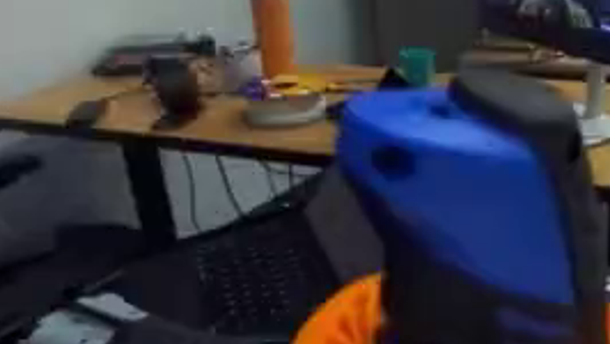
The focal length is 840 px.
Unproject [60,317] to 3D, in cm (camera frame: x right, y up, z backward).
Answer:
(-13.1, -8.1, -49.3)

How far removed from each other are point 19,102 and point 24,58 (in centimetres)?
18.5

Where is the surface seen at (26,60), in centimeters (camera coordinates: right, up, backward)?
(-72.0, 28.8, -247.3)

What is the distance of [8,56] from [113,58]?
0.256 meters

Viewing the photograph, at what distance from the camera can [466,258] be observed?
0.505 feet

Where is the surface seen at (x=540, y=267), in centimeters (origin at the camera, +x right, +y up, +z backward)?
(4.3, -1.7, -15.0)

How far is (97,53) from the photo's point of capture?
264.9 centimetres

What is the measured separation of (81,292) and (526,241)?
40.1 cm

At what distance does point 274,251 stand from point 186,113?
111.4cm

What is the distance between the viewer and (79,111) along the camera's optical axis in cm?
215.1

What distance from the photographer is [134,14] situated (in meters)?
2.739

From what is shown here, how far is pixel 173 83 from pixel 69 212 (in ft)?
2.645

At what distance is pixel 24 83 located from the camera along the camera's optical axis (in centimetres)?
247.0

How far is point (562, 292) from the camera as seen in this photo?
15.1 cm

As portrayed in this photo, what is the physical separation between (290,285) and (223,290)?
0.068 m

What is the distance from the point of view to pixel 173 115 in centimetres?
202.6

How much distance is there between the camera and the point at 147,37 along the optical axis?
8.983 feet

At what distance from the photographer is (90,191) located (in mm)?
2714
